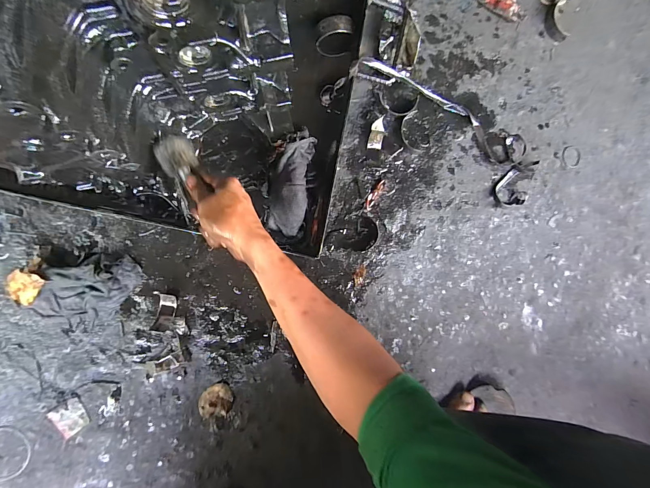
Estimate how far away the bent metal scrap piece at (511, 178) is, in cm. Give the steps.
Edges: (539, 160), (496, 204)
True span ≈ 11.1 cm
Span in the image = sqrt((539 - 496)^2 + (204 - 160)^2) = 62 px
Focal length ≈ 310 px
Distance = focal length * true span / span in the image = 310 * 11.1 / 62 = 55.5 cm
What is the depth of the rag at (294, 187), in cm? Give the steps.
Edges: (300, 139), (285, 236)
True span ≈ 15.3 cm
Span in the image = sqrt((300 - 285)^2 + (236 - 139)^2) = 98 px
Distance = focal length * true span / span in the image = 310 * 15.3 / 98 = 48.4 cm
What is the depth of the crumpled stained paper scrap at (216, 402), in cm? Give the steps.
Edges: (216, 382), (216, 417)
True span ≈ 5.5 cm
Span in the image = 417 - 382 = 35 px
Distance = focal length * true span / span in the image = 310 * 5.5 / 35 = 48.7 cm
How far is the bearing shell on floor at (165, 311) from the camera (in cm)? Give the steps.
Edges: (166, 294), (162, 331)
True span ≈ 5.8 cm
Span in the image = sqrt((166 - 162)^2 + (331 - 294)^2) = 37 px
Distance = focal length * true span / span in the image = 310 * 5.8 / 37 = 48.6 cm
